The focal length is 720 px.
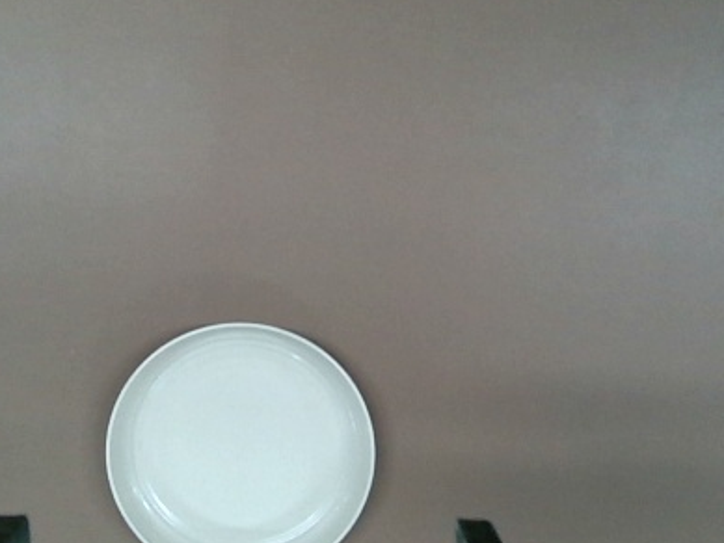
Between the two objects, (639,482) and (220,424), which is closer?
(220,424)

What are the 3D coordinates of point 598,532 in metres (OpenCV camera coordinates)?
(0.183, 0.204, 0.576)

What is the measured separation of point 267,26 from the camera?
526 mm

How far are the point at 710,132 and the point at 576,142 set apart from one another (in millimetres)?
101

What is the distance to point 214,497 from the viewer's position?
54.4 centimetres

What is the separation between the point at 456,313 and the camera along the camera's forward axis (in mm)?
554

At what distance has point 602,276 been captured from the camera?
0.561 meters

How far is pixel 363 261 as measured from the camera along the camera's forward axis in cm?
54.5

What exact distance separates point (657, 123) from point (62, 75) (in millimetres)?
444

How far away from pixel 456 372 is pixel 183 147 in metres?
0.267

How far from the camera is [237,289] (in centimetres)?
53.9

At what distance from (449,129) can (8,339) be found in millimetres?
370

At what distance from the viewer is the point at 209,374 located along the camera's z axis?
537 millimetres

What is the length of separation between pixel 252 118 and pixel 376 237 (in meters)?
0.128

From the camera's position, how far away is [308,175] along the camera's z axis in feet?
1.762

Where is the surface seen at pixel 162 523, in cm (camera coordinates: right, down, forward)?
(-15.3, 19.4, 53.9)

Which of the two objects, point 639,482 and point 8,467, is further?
point 639,482

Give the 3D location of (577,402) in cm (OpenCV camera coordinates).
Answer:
(16.4, 10.1, 56.7)

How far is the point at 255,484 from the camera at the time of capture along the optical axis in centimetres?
54.5

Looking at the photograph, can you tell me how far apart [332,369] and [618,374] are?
0.220 m

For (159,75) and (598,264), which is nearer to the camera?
(159,75)
